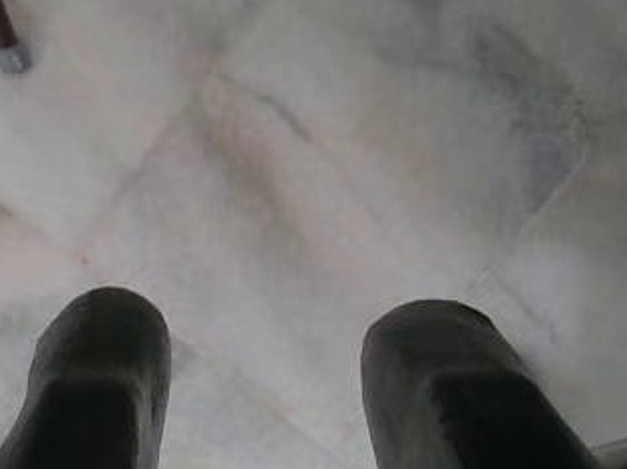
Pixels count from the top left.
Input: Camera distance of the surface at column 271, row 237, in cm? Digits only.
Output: 62.6
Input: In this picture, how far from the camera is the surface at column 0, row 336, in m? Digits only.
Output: 0.640
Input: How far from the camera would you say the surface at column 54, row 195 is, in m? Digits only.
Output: 0.642
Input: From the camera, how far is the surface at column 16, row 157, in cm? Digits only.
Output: 64.7
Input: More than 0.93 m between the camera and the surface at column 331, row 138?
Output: No
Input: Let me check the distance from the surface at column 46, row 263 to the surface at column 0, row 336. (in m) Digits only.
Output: 0.073
